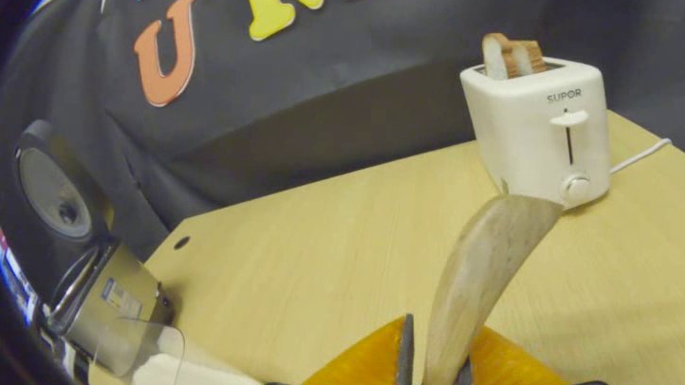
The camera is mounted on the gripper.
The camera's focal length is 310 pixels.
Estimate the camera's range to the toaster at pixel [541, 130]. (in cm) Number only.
22.6
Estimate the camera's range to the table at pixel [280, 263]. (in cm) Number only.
44.0
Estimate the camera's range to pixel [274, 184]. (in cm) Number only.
74.6
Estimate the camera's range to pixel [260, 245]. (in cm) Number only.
51.9
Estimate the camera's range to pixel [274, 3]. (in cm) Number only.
49.0
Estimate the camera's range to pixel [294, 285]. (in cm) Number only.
37.6
